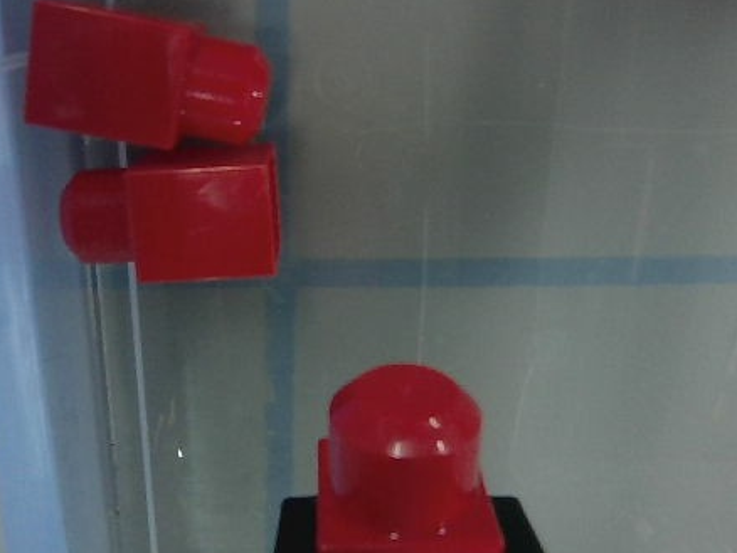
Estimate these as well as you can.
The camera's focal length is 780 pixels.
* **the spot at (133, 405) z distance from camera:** 0.26 meters
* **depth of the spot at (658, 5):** 0.23 meters
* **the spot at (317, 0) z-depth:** 0.22 meters
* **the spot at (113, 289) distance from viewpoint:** 0.24 meters
